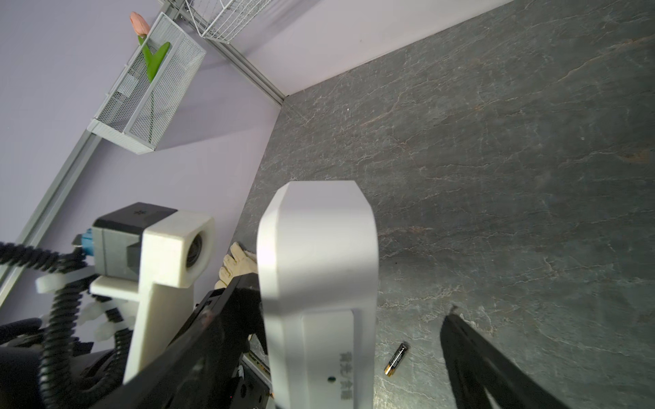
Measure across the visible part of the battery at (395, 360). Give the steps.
Real size ≈ 5.1 cm
Edge pixels: (386, 375), (407, 342)
Apparent size = √((407 − 386)² + (375 − 342)²) = 39 px
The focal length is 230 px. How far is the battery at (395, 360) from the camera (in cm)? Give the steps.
Distance from the camera = focal length × real size ÷ apparent size = 230 × 5.1 ÷ 39 = 30.1 cm
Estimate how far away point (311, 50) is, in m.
0.645
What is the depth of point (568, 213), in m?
0.262
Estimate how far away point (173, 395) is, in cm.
7.4
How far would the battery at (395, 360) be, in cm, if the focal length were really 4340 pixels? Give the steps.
Distance from the camera = focal length × real size ÷ apparent size = 4340 × 5.1 ÷ 39 = 567.5 cm
